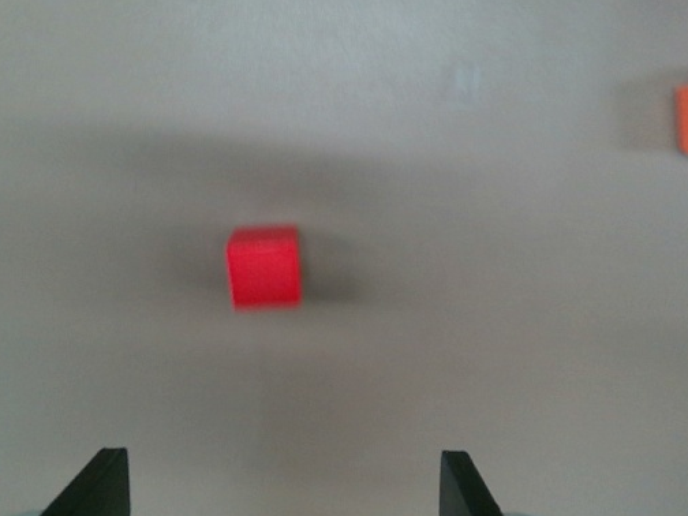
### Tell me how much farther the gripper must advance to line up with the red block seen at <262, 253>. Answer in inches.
8.5in

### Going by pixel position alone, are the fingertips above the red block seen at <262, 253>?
no

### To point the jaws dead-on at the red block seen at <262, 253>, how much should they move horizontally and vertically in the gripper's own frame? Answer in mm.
30mm to the left and 50mm up

